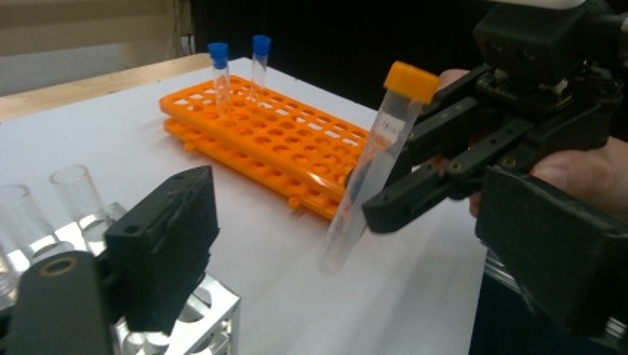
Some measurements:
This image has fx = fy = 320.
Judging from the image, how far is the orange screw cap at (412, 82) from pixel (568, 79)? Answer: 8.4 cm
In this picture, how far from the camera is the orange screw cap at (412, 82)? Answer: 12.6 cm
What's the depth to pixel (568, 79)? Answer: 14.9 cm
